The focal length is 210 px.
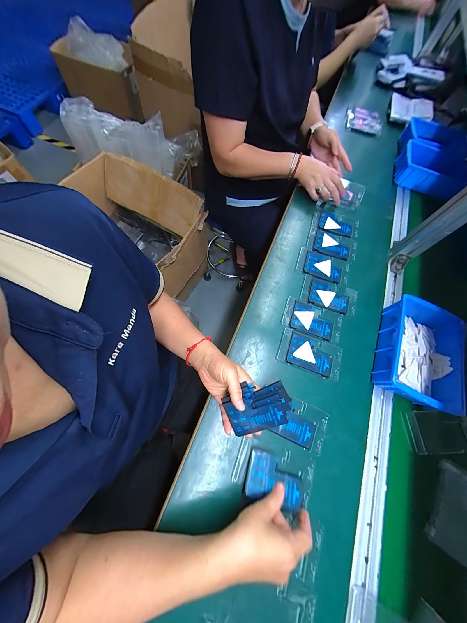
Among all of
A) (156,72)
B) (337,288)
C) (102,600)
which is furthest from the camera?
(156,72)

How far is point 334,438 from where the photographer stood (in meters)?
0.376

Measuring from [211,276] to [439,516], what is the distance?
120.0 centimetres

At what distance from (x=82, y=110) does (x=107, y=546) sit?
146.7 centimetres

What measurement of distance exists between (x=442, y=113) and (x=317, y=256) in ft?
2.530

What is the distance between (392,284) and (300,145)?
50.4 centimetres

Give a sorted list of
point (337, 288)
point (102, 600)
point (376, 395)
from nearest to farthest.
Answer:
point (102, 600) → point (376, 395) → point (337, 288)

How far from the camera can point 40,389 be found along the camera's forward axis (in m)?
0.185

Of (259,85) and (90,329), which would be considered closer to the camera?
(90,329)

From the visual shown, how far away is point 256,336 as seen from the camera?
0.438m

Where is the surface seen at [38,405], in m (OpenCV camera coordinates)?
(-0.173, 0.084, 0.185)

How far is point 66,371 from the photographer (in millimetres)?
182

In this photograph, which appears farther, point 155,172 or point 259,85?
point 155,172

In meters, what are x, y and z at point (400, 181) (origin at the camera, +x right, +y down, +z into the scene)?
(0.494, -0.385, 0.613)

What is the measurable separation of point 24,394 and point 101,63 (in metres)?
2.391

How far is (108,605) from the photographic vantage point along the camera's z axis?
0.230 metres

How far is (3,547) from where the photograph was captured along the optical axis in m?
0.159

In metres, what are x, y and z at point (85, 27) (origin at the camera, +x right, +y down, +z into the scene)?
(-1.029, -1.976, 1.444)

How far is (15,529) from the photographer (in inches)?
6.44

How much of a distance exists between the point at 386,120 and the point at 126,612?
1.300m

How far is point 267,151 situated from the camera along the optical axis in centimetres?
58.0

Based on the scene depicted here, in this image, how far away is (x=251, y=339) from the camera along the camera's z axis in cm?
43.4

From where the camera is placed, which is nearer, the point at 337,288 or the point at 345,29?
the point at 337,288
